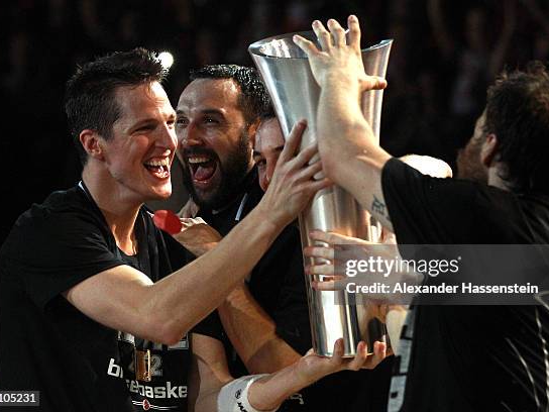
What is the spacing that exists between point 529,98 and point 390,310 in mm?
916

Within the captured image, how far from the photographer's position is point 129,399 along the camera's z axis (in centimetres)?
579

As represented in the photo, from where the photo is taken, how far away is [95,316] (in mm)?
5552

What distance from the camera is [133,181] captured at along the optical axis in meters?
6.05

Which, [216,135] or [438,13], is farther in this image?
[438,13]

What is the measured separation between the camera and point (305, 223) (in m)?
5.34

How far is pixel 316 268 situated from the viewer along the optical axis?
5.20 m

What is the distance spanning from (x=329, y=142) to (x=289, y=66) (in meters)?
0.32

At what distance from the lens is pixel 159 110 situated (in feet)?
20.3

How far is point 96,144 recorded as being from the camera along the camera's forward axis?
20.1 ft

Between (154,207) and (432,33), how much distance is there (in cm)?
481

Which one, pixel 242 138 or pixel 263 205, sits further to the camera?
pixel 242 138

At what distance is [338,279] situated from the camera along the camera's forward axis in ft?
17.1

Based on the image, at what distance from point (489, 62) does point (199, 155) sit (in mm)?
5697

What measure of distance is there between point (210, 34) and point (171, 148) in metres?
7.10

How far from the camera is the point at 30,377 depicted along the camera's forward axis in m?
5.76

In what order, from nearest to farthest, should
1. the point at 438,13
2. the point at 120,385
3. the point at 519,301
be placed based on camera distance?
the point at 519,301, the point at 120,385, the point at 438,13

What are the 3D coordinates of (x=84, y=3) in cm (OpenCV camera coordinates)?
(-117, -124, 1333)

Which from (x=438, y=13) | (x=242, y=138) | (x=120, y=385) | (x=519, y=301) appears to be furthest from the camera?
(x=438, y=13)

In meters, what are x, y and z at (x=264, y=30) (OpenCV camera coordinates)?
(-0.06, -1.08, 13.41)

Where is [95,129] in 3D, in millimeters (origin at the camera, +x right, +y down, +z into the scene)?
(-505, -215, 6134)

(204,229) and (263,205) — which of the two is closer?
(263,205)

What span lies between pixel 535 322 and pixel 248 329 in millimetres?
1655
